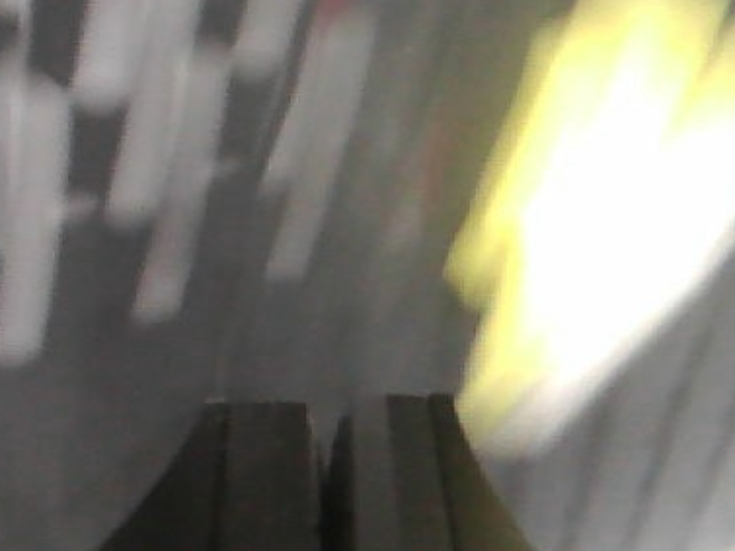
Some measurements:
Please determine how far apart point column 708, row 528 and point column 377, row 168 are. (Unit: cm) 14.8
I'm trying to tell which is farther from the camera, point column 708, row 528 or point column 408, row 110. point column 708, row 528
From where this photo was taken, how far away is point column 108, row 302? (Unit: cm) 12.5
Point column 377, row 168 and point column 63, row 106: which is further from the camera? point column 377, row 168
Range to point column 61, row 131? (Unit: cm) 10.9
